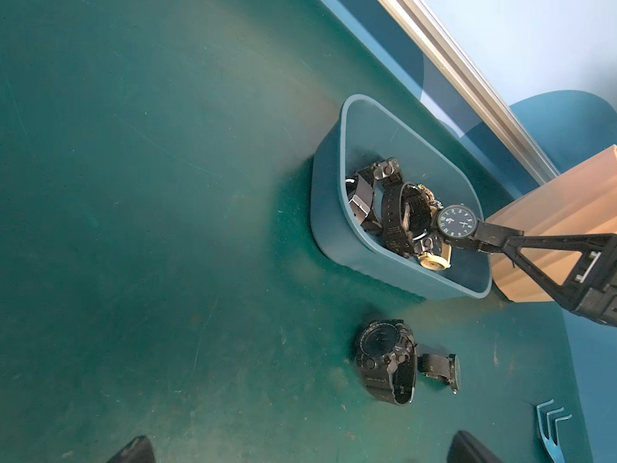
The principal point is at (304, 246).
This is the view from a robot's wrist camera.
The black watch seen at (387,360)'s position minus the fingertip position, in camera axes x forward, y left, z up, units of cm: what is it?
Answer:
(15.6, -7.2, -2.9)
